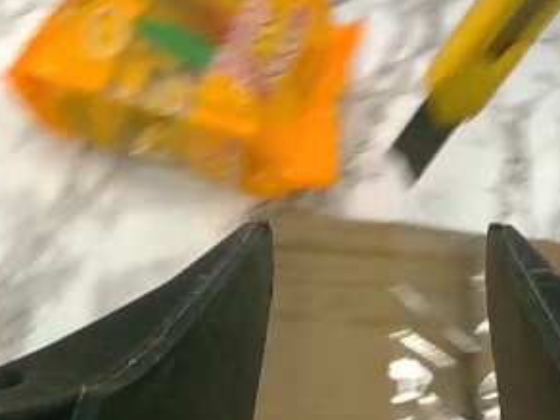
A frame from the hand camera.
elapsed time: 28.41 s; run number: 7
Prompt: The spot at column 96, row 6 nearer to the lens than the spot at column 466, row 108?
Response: No

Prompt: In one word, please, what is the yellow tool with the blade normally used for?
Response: Cutting

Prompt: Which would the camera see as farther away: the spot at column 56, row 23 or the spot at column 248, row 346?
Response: The spot at column 56, row 23

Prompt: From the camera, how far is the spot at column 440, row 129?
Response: 0.178 meters

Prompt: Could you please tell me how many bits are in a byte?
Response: Eight bits.

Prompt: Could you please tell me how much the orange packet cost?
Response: The photo can't show that.

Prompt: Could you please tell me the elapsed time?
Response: 28.41 s

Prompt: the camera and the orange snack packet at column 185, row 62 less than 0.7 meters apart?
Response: Yes

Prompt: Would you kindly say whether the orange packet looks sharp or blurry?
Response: It looks blurry.

